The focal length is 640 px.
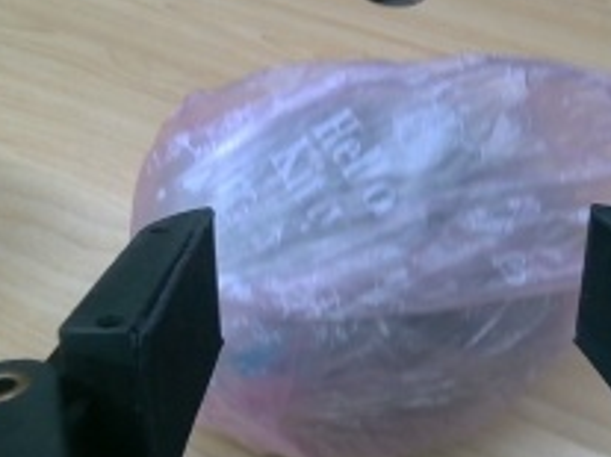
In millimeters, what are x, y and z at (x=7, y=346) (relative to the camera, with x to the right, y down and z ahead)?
(-115, 46, 258)

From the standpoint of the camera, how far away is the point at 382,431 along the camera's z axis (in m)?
0.187

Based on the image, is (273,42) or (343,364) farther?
(273,42)

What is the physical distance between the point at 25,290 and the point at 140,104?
0.425ft

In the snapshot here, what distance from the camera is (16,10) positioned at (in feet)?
1.399

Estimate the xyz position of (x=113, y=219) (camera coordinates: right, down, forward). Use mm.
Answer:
(-88, -4, 303)

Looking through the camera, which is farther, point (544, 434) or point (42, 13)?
point (42, 13)

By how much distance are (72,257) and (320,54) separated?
0.196 m

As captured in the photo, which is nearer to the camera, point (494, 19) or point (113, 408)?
point (113, 408)

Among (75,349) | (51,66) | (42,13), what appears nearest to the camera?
(75,349)

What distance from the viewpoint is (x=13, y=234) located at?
0.297 m

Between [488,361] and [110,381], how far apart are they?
0.419ft

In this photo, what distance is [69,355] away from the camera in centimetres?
7.1

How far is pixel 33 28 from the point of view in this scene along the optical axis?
1.353 feet

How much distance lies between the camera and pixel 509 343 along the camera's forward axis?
0.571 ft

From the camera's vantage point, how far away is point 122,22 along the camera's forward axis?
0.417 metres

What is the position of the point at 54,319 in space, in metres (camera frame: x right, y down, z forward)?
(-0.100, 0.037, 0.266)

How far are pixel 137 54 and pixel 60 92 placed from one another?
0.174 ft

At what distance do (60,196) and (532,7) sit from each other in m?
0.334

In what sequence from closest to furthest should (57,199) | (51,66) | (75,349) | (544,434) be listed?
1. (75,349)
2. (544,434)
3. (57,199)
4. (51,66)

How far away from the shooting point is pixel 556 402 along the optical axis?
0.239 m

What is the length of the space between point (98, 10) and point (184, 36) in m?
0.067

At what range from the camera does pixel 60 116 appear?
353 millimetres
